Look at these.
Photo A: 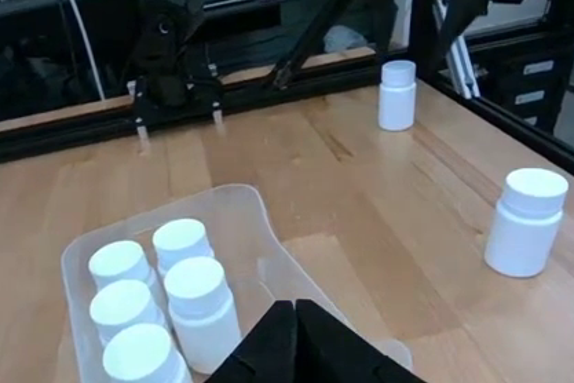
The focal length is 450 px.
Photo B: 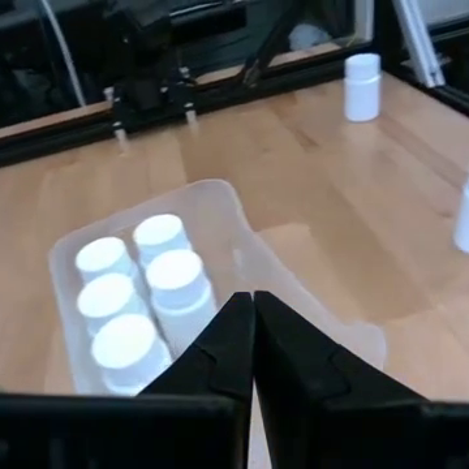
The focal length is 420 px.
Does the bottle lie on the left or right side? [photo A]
Right.
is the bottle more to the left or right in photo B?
Right.
